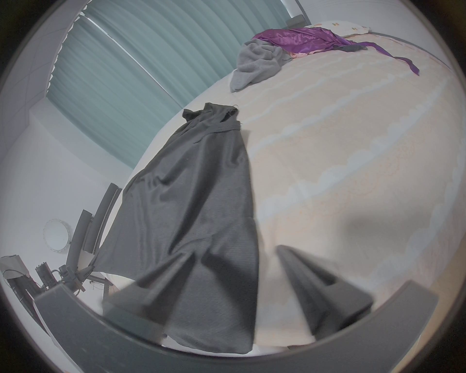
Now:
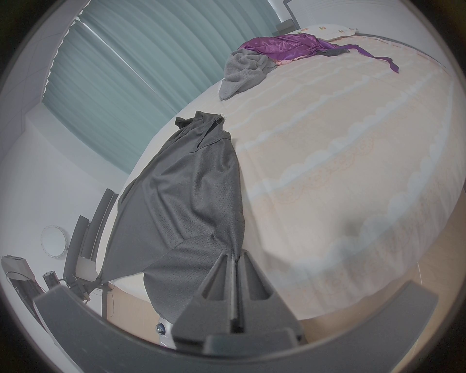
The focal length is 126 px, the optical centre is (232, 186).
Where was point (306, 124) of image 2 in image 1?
[340, 118]
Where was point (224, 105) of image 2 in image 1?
[236, 96]
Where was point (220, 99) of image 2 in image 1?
[232, 91]
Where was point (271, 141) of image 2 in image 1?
[301, 135]
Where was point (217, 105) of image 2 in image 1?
[229, 97]
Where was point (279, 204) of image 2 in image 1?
[321, 214]
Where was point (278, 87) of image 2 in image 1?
[298, 78]
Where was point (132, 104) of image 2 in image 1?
[137, 98]
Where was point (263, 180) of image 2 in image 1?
[297, 182]
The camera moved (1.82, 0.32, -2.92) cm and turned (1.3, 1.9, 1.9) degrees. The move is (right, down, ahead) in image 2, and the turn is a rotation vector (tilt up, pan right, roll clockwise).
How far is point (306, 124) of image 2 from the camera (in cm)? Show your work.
Same point in image 1: (340, 118)
Lens distortion: too large to triangulate
Depth ~ 13.4 cm
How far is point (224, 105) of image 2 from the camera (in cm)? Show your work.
Same point in image 1: (236, 96)
Lens distortion: too large to triangulate
Depth ~ 33.7 cm
